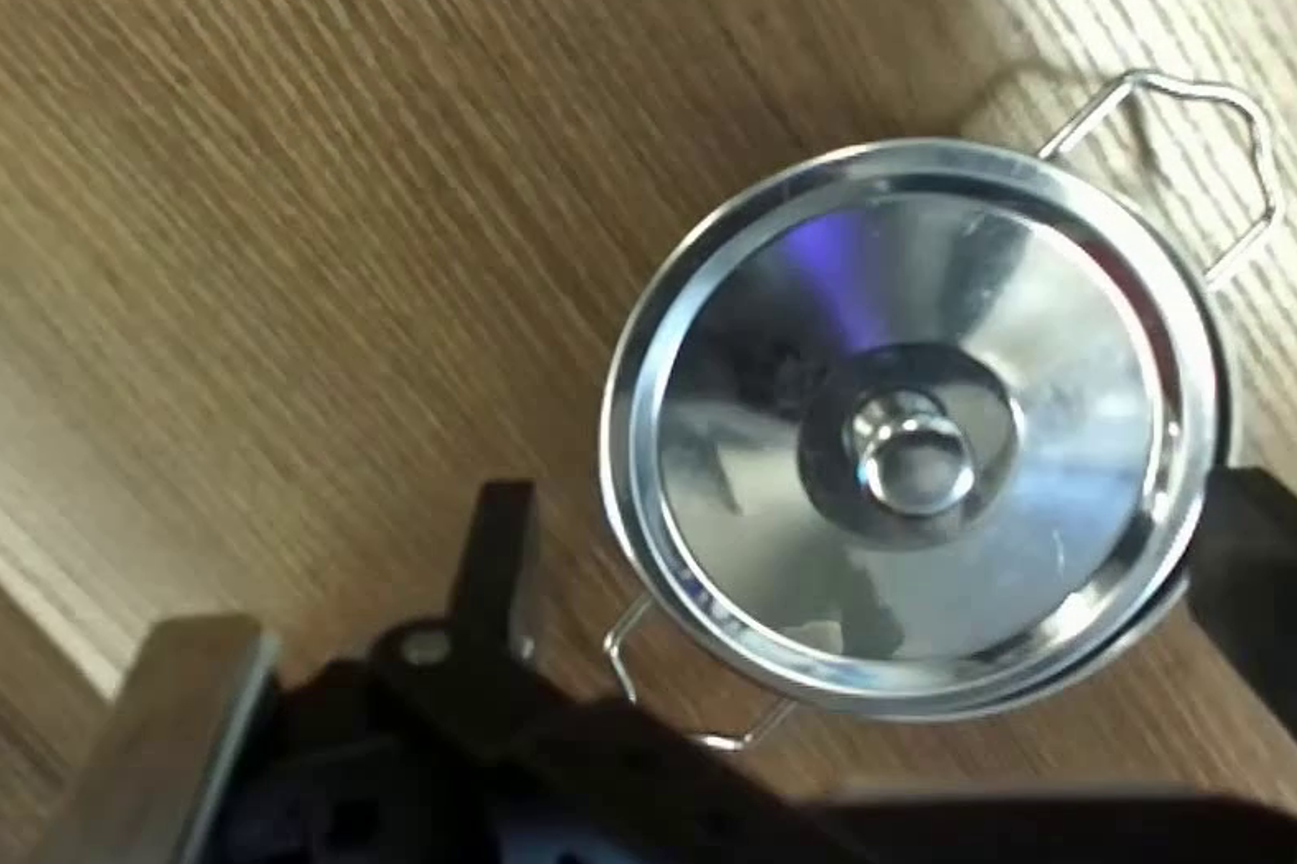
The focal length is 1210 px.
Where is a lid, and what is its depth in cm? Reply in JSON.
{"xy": [912, 407], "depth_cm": 22.0}
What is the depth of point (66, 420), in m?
0.235
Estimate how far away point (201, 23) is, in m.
0.213
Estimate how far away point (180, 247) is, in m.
0.224
